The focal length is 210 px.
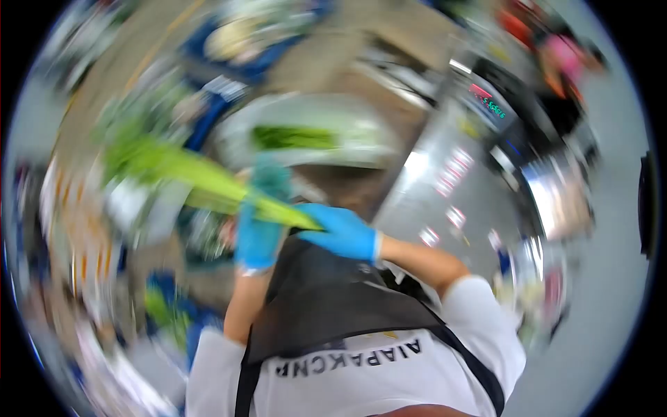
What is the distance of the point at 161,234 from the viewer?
4.208ft

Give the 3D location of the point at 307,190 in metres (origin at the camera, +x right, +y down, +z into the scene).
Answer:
(-0.104, -0.075, 1.015)

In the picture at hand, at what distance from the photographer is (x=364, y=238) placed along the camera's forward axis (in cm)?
31.2

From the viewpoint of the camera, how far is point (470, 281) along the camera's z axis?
0.289 meters

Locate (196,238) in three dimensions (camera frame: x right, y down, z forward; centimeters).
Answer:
(-89.2, 21.3, 122.7)

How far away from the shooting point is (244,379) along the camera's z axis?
0.530ft

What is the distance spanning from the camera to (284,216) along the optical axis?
325 millimetres

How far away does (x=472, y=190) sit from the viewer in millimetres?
662

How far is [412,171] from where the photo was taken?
65.0 cm

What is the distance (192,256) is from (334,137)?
1.302 metres

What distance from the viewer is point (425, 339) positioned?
203mm

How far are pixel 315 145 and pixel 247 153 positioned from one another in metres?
0.318

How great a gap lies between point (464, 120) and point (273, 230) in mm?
773

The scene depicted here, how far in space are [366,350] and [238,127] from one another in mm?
545

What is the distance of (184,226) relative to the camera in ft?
4.032

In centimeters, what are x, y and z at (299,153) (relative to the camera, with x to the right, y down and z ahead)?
(-10.1, -18.0, 70.1)

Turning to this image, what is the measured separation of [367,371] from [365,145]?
584mm
